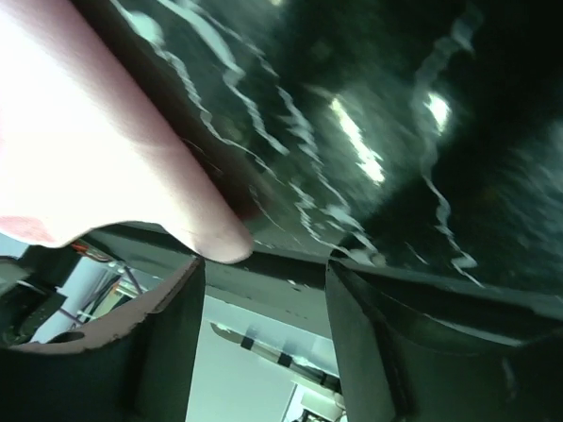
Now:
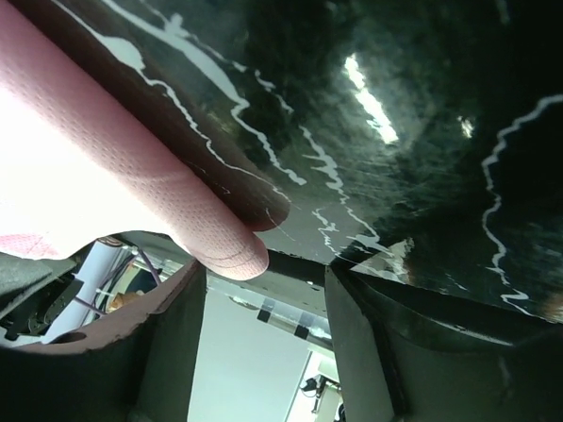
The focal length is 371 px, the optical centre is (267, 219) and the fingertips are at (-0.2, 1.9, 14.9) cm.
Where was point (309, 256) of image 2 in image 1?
[291, 244]
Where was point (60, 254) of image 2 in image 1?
[56, 241]
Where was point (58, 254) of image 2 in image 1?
[54, 241]
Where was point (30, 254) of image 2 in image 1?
[27, 238]
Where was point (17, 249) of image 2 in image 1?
[16, 232]
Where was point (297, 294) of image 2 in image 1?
[280, 300]
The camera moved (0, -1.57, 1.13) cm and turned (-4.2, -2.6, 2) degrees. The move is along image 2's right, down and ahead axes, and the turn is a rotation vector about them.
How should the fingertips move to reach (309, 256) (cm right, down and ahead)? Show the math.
Same point in image 1: (291, 244)
Lens distortion: small
Without the rotation = (291, 244) rotated by (4.2, 2.6, -2) degrees = (308, 216)
Shift in y = 216 − 256 = -40 px
Pixels from centre = 216 − 219 = -3 px
Depth = (focal length × move down − pixels from centre × move ahead) / shift = (371 × (-1.57) − (-3) × 1.13) / (-40) = (-582.47 − (-3.39)) / (-40) = -579.08 / (-40) = 14.5 cm
Right of the camera = (x − centre x) × depth / focal length = (309 − 267) × 14.5 / 371 = 1.6 cm
Down from the camera = (y − centre y) × depth / focal length = (256 − 219) × 14.5 / 371 = 1.4 cm
Offset = (right, down, depth) − fingertips = (1.6, 1.4, 14.5) − (-0.2, 1.9, 14.9) = (1.8, -0.5, -0.4) cm
Would the fingertips close on that exact spot? yes
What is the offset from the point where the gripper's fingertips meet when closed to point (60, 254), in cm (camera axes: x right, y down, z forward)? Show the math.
Same point in image 1: (56, 241)
Lens distortion: small
Without the rotation = (56, 241) rotated by (4.2, 2.6, -2) degrees = (79, 220)
Shift in y = 220 − 254 = -34 px
Pixels from centre = 220 − 219 = 1 px
Depth = (focal length × move down − pixels from centre × move ahead) / shift = (371 × (-1.57) − 1 × 1.13) / (-34) = (-582.47 − 1.13) / (-34) = -583.6 / (-34) = 17.2 cm
Right of the camera ≈ -9.8 cm
Down from the camera ≈ 1.6 cm
Offset = (right, down, depth) − fingertips = (-9.8, 1.6, 17.2) − (-0.2, 1.9, 14.9) = (-9.6, -0.3, 2.3) cm
Would the fingertips close on that exact spot? no
